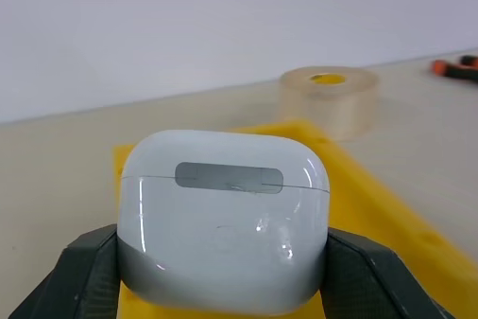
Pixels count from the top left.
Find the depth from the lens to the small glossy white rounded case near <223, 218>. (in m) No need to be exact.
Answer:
Close to 0.09 m.
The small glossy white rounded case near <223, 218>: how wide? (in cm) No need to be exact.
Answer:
Probably around 5 cm.
